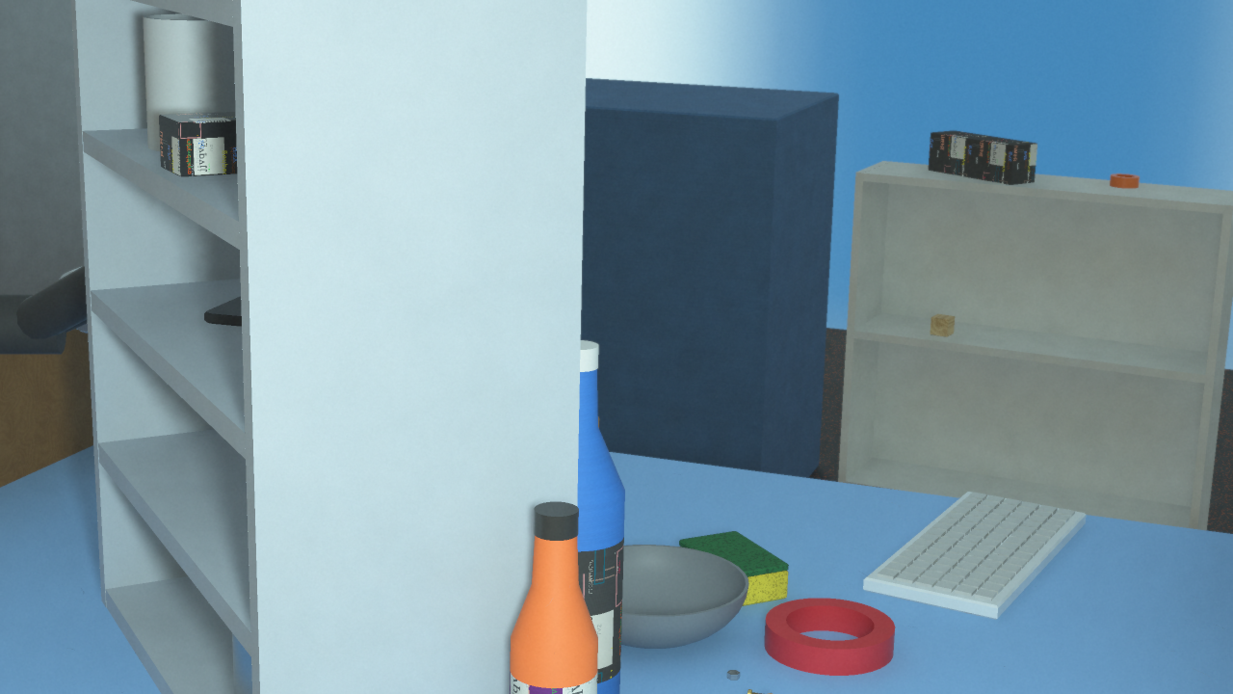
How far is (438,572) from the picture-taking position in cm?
119.9

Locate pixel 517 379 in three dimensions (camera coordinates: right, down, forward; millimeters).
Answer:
(-67, 22, 1194)

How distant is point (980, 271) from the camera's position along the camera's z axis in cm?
340.4

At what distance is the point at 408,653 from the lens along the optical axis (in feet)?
3.945

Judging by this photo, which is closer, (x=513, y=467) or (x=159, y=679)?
(x=513, y=467)

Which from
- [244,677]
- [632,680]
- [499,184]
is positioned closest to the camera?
[499,184]

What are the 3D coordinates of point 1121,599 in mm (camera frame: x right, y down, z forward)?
(476, 237, 1667)

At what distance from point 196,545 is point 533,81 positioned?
17.47 inches

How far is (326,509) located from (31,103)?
13.367 ft

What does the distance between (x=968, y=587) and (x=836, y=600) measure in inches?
5.58

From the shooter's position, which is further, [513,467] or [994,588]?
[994,588]

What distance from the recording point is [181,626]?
59.46 inches

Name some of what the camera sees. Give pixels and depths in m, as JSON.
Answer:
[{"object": "keyboard", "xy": [977, 554], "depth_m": 1.724}, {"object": "bowl", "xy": [675, 593], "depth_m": 1.619}]

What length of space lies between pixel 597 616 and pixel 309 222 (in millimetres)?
419

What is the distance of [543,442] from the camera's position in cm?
121.5

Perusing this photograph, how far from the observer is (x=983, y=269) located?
3.400 m

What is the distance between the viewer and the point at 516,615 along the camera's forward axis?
123.6 cm

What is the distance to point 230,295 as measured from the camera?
59.54 inches
